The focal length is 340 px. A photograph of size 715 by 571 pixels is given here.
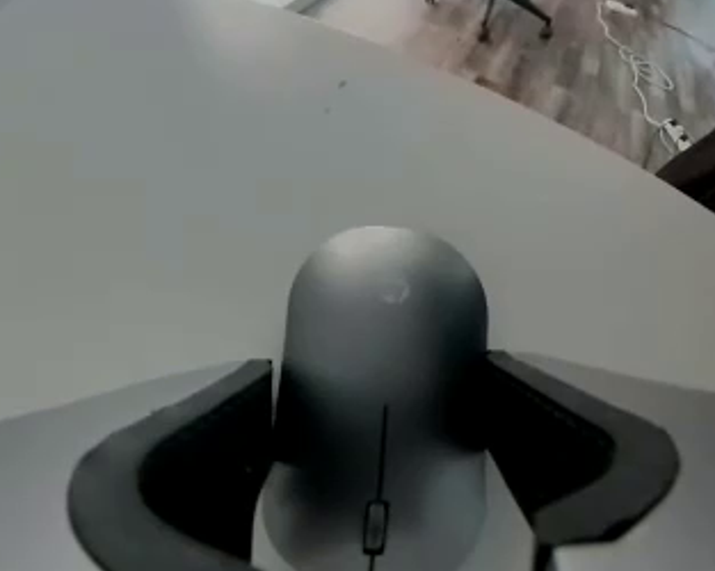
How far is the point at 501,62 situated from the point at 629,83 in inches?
23.87

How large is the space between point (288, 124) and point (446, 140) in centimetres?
7.6

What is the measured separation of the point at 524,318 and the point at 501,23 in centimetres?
158.6

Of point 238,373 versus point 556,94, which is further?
point 556,94

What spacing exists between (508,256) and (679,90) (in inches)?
73.39

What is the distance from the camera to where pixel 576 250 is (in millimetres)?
134

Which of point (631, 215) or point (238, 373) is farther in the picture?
point (631, 215)

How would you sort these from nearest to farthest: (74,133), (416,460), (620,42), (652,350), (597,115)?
(416,460), (652,350), (74,133), (597,115), (620,42)

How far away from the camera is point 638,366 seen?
0.121 metres

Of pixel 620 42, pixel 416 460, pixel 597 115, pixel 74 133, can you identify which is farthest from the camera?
pixel 620 42

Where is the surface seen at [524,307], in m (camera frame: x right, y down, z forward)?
(0.063, 0.011, 0.127)

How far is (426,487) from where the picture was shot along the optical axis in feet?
0.326

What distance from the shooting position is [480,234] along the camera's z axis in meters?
0.135

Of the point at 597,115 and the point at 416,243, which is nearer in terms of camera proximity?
the point at 416,243

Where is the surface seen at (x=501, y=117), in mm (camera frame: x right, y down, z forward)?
(74, -82, 151)

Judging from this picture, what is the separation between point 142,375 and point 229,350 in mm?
34

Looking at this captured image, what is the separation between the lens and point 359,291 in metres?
0.109

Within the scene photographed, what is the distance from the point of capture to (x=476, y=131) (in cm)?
14.8

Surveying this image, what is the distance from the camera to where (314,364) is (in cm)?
11.0

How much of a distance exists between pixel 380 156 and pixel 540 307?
0.300 feet

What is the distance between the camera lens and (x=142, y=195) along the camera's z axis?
136mm

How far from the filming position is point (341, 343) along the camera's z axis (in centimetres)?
10.8

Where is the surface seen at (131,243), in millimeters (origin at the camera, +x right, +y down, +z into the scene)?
(-94, -13, 131)
